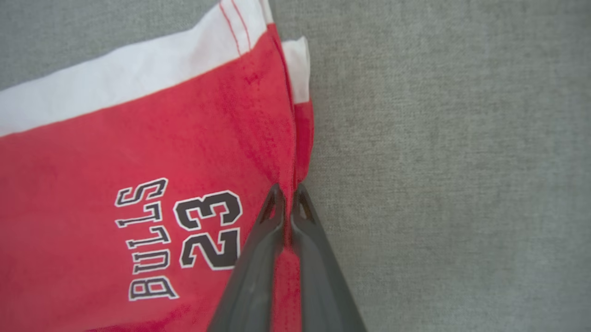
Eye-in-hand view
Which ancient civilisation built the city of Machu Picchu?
The Inca civilisation built Machu Picchu.
camera to the garment at 139,152 distance pls
Answer in a sentence.
The garment at 139,152 sits 10.3 cm from the camera.
Can you measure the spot at 65,69 to the garment at 139,152? Answer in a sentence.
Measured in 3D, the distance from the spot at 65,69 to the garment at 139,152 is 6.0 cm.
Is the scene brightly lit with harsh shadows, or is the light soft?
The light is soft and even, with no harsh shadows.
What's the camera depth reading for the spot at 43,167? Answer in a sentence.
From the viewpoint of this photo, the spot at 43,167 is 11.1 cm away.
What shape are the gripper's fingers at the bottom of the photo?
They are long and narrow, tapering towards their tips.
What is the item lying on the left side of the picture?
It is a piece of red fabric with a white band, which looks like a sports garment.
Give the depth of the spot at 521,231 relative to the camera. Answer in a sentence.
The spot at 521,231 appears at a camera distance of 8.3 cm.
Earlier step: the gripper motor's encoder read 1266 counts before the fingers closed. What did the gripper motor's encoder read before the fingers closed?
It read 1266 counts.
